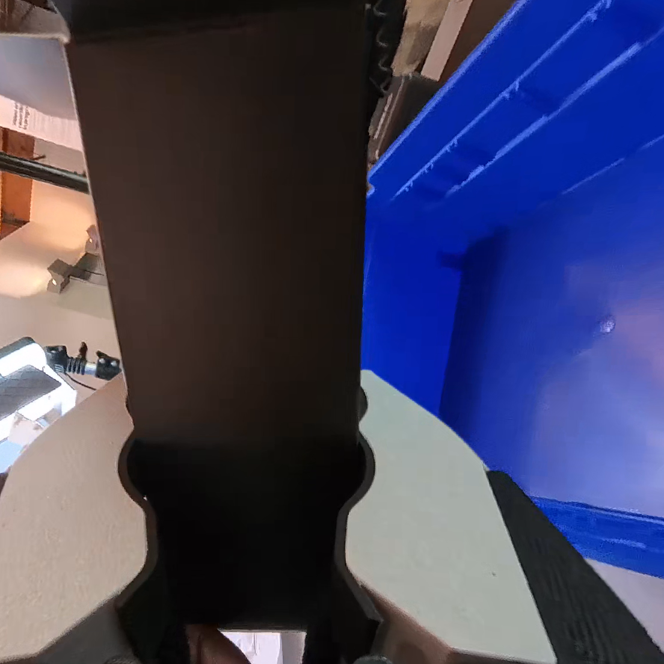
### What's nearer the camera in this picture, the surface at [83, 333] or the blue bin seen at [648, 272]?
(a) the surface at [83, 333] (b) the blue bin seen at [648, 272]
b

### Can you tell how far the dark cardboard box seen at [222, 234] is from the camera?
(a) 2.6 cm (b) 4.6 cm (c) 8.1 cm (d) 1.5 cm
c

### Along the viewing direction, how far away is the surface at [586, 188]?
(a) 20.4 cm (b) 50.6 cm (c) 13.0 cm (d) 32.1 cm
d

### what's the real distance the blue bin seen at [648, 272] to the dark cardboard box seen at [222, 234]
(a) 46.4 cm (b) 13.0 cm (c) 24.5 cm
c

### Estimate the camera's range to the surface at [194, 427].
(a) 18.1 cm (b) 4.3 cm (c) 2.1 cm (d) 8.8 cm
d

### Camera-to-surface at [433, 467] range?
(a) 9.3 cm (b) 15.6 cm
a

### From where this photo was taken, how far away is the surface at [352, 482]?
(a) 1.6 cm (b) 5.3 cm (c) 2.9 cm (d) 9.5 cm
d

### Work out how far the surface at [548, 595] is from the camera's viewpoint.
(a) 26.4 cm (b) 10.8 cm (c) 6.9 cm (d) 16.9 cm
c

